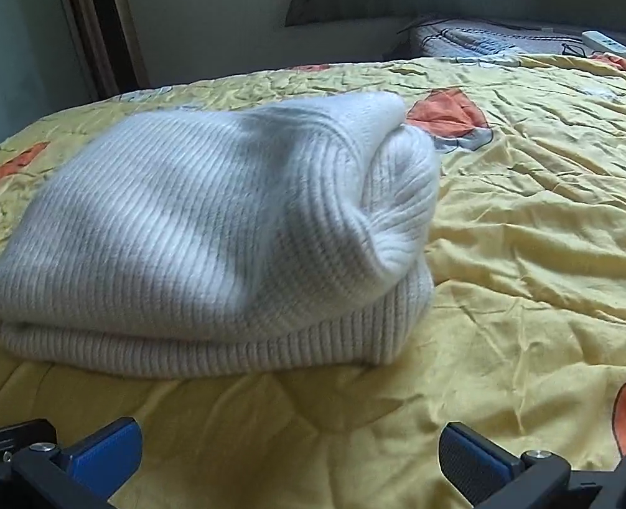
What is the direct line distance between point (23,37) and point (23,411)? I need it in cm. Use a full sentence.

The 3D distance between point (23,37) and point (23,411) comes to 138.9 centimetres.

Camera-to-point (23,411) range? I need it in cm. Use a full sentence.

Along the camera's viewing axis, point (23,411) is 19.0 centimetres out.

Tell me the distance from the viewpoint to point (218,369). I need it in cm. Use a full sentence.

Measured from the camera, point (218,369) is 19.4 centimetres away.

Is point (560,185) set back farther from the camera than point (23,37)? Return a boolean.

false

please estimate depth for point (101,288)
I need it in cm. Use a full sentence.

Point (101,288) has a depth from the camera of 18.0 centimetres.

